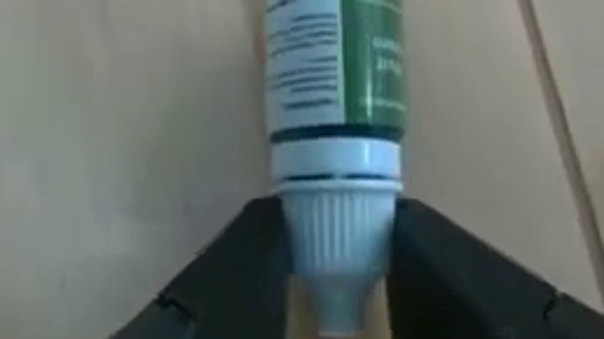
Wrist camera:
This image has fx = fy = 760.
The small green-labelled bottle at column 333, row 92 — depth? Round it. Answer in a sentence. It's about 4 in away.
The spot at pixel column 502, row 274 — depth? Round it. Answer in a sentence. It's about 3 in away.
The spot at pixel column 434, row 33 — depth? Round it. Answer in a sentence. It's about 5 in away.
